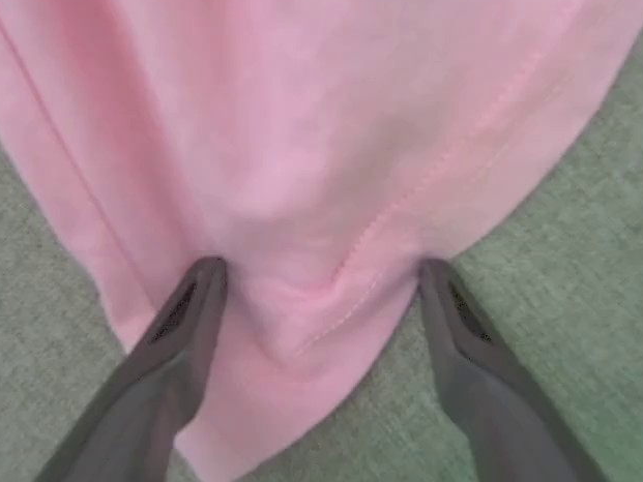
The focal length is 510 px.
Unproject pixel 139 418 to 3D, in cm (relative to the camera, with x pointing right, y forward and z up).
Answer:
(-2.6, 7.5, -2.6)

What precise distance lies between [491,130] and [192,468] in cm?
8.7

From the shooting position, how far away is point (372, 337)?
96 mm

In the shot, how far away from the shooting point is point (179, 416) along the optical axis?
3.33 inches

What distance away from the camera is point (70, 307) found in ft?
0.345

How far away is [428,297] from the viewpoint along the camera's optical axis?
0.089 meters

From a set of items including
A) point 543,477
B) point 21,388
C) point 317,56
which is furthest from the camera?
point 21,388

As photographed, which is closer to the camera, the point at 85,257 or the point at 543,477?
the point at 543,477

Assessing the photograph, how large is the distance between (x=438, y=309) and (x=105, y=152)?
68 millimetres

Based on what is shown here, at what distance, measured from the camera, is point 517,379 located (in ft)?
0.248

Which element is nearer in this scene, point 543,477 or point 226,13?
point 543,477

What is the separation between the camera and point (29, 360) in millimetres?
109

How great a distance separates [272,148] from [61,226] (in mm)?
47

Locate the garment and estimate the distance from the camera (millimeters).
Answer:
[305, 44], 85 millimeters

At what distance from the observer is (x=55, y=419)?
11.0 centimetres

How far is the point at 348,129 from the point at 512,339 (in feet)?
0.159

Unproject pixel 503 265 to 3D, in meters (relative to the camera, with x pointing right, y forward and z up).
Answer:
(0.033, 0.092, -0.004)

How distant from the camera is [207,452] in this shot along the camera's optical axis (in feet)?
0.345
